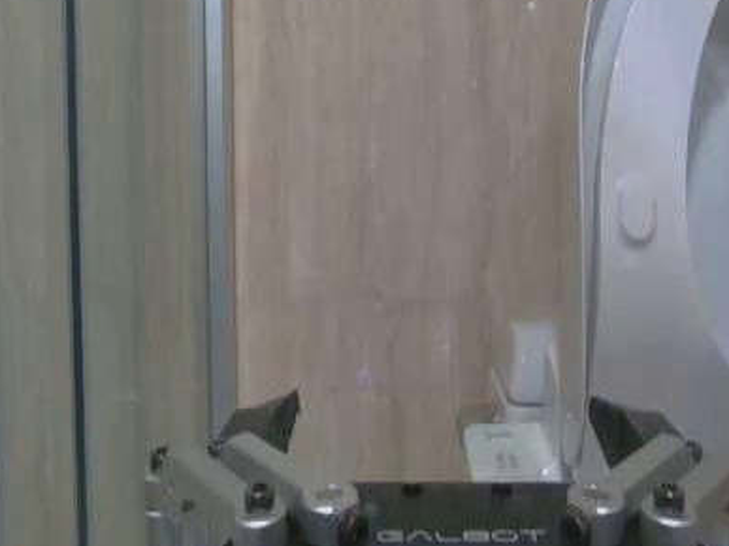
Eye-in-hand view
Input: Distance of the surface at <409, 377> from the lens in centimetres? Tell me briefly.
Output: 88.3 cm.
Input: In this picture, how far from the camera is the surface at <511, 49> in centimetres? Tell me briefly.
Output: That's 87.1 cm.
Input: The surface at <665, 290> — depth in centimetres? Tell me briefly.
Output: 51.8 cm.
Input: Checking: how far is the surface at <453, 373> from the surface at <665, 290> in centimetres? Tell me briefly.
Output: roughly 40.4 cm
